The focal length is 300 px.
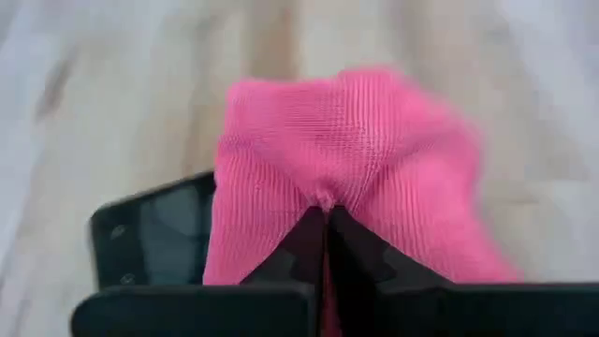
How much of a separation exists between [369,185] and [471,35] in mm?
211

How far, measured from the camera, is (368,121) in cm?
10.3

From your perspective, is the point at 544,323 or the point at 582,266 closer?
the point at 544,323

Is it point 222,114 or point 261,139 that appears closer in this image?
point 261,139

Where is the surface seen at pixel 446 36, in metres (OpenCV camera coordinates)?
(0.117, -0.104, 0.236)

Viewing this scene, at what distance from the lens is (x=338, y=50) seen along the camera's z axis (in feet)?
0.721

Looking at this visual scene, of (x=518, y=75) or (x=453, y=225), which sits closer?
(x=453, y=225)

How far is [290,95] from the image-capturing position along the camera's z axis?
4.36 inches

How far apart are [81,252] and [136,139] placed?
2.57 inches

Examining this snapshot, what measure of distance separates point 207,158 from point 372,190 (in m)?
0.105

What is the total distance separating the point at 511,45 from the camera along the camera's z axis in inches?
9.38

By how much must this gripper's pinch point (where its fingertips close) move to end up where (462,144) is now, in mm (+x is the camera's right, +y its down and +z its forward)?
(51, -28, 4)

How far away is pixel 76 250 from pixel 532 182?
0.840 ft

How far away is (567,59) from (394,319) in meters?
0.293

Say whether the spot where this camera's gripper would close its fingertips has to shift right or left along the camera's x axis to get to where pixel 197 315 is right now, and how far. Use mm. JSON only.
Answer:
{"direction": "left", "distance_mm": 22}

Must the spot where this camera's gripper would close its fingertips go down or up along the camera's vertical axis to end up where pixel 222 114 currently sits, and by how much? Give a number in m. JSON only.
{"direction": "up", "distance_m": 0.052}

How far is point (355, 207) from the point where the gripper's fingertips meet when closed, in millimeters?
13

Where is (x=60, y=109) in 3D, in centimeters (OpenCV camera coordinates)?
(-14.0, -3.6, 17.8)

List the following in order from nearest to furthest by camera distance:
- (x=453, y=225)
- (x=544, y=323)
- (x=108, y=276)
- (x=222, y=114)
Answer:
(x=544, y=323)
(x=453, y=225)
(x=108, y=276)
(x=222, y=114)

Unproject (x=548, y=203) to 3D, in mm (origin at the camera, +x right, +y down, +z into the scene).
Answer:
(151, 20, 180)

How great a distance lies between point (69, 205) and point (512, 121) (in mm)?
273

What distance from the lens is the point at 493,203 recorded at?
0.580 feet

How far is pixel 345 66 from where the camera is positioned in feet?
0.700

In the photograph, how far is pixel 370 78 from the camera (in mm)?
110

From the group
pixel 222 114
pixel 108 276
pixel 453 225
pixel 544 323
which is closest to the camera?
pixel 544 323

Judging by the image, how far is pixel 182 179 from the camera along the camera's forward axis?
0.160m

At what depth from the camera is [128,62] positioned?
0.650ft
